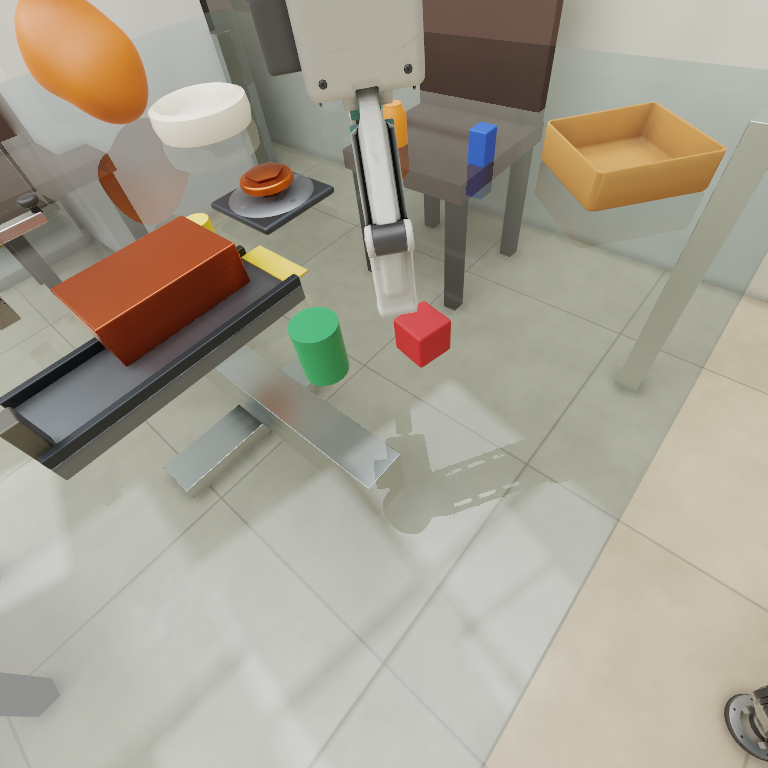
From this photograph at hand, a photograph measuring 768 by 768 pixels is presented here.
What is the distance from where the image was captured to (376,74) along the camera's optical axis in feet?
0.69

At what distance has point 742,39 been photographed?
3.593ft

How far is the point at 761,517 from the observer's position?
1.03m

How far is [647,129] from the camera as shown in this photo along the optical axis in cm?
62.8

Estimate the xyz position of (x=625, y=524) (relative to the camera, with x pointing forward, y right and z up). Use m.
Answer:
(1.050, 0.588, -0.342)

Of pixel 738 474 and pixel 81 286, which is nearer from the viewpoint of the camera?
pixel 81 286

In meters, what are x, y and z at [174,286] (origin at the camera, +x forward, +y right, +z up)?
(0.428, -0.208, 0.097)

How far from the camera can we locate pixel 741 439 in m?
1.16

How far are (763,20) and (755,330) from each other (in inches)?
32.55

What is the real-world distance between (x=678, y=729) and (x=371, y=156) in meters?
1.12

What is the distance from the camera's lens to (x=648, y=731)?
2.674 feet

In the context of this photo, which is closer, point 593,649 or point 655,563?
point 593,649

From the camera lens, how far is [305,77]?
8.22 inches

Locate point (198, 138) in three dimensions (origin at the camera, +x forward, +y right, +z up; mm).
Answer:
(787, -338, 448)

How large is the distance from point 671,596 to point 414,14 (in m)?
1.16

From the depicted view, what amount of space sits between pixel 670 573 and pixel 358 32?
1.18 meters

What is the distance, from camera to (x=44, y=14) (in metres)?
0.74

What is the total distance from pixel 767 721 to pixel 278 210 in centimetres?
104.7

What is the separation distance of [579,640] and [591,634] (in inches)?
1.17

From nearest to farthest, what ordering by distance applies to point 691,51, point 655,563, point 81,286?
1. point 81,286
2. point 655,563
3. point 691,51

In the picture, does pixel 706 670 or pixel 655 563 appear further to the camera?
pixel 655 563

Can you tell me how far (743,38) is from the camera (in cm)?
109.3

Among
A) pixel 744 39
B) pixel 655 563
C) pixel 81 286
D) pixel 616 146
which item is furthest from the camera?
pixel 744 39
